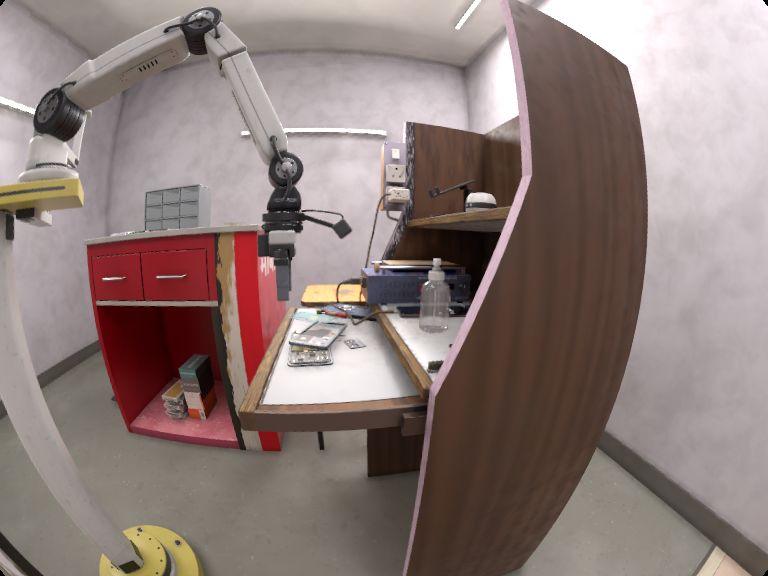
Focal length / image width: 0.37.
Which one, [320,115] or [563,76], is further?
[320,115]

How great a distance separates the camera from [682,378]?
23.65 inches

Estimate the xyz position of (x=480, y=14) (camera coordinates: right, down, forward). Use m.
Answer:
(0.688, -1.951, 1.297)

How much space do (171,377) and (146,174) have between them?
177.3 cm

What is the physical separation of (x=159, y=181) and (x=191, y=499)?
93.79 inches

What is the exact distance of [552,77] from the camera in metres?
0.247

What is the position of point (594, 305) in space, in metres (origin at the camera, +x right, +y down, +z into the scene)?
(0.284, 0.024, 0.314)

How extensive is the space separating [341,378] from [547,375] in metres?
0.283

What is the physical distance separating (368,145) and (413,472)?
7.287ft

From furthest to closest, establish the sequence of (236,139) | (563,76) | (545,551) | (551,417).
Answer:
1. (236,139)
2. (545,551)
3. (551,417)
4. (563,76)

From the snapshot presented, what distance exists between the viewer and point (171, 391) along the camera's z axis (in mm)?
1080

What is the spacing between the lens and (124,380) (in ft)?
3.067

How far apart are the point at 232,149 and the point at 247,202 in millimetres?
484

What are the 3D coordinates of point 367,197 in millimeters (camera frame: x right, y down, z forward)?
(-131, -719, 2202)

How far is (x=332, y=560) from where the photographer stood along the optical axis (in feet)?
1.862

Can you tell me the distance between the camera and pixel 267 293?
1.066m

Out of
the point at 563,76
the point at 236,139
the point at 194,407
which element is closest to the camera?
the point at 563,76

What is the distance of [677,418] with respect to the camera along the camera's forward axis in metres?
0.583

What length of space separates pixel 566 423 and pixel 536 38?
0.554m

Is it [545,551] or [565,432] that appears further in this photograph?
[545,551]

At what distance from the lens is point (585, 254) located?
0.296 metres

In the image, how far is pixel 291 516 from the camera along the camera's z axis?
0.722m

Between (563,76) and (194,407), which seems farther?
(194,407)
